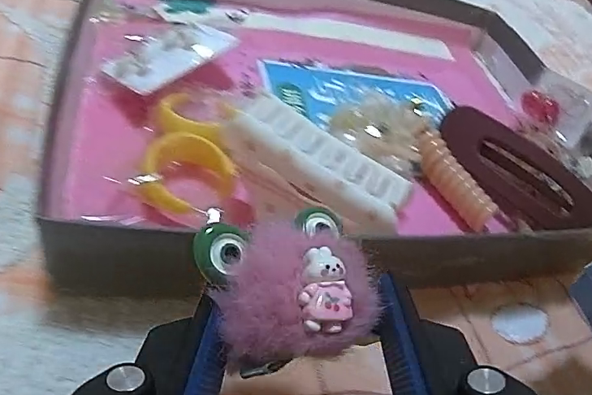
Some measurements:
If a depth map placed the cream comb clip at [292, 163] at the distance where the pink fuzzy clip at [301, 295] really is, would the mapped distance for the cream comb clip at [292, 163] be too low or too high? Too low
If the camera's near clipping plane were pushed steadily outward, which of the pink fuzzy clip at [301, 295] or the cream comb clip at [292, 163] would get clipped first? The pink fuzzy clip
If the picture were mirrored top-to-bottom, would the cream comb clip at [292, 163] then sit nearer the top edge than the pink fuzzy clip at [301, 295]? No
